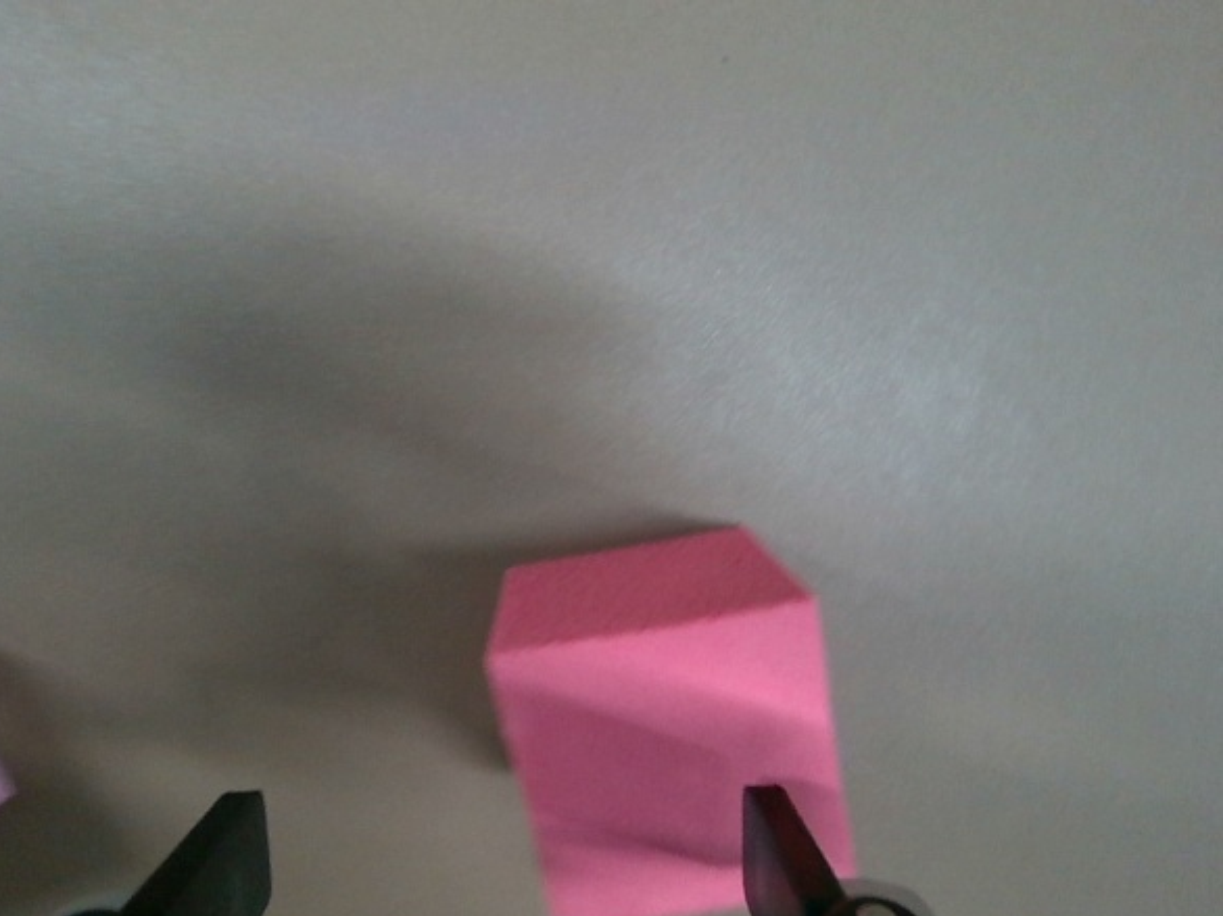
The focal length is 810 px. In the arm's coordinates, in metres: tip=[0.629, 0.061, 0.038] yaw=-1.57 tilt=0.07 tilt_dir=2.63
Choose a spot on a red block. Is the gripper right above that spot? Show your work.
Red block: pixel (670, 720)
Spot straight below the gripper: (521, 710)
Gap right in the picture ≈ 0.031 m
Gap up in the picture ≈ 0.024 m
Picture right, in the arm's axes = (cos(yaw), sin(yaw)) = (cos(-1.57), sin(-1.57)) = (0.001, -1.000)
Picture up, in the arm's axes = (-sin(yaw), cos(yaw)) = (1.000, 0.001)
Move = gap right * picture right + gap up * picture up = 0.031 * (0.001, -1.000) + 0.024 * (1.000, 0.001) = (0.024, -0.031) m
Target = tip + move = (0.629, 0.061) + (0.024, -0.031) = (0.653, 0.030) m
Distance to move = sqrt(0.024^2 + (-0.031)^2) = 0.039 m
Lined up (within 0.02 m)? 0.039 >= 0.02, so no
